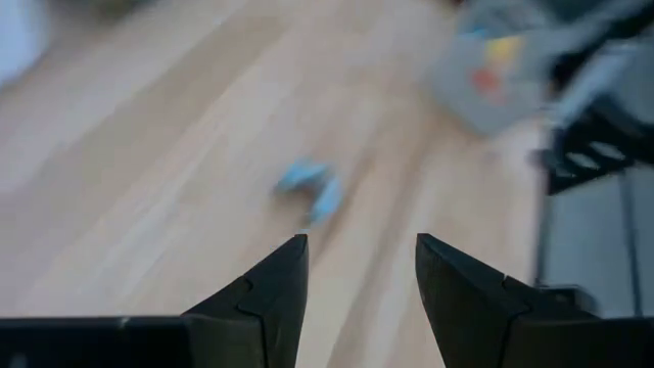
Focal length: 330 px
[request] How far forward until the jaws are level with the small pale blue staple remover near column 326, row 198?
[reply] Measured along the approach axis, the fingertips are short of the small pale blue staple remover near column 326, row 198 by 18.7 cm.
[request] Where does the small pale blue staple remover near column 326, row 198 sit, left or right, with respect to the gripper?
[reply] With the gripper as reference, the small pale blue staple remover near column 326, row 198 sits to the left.
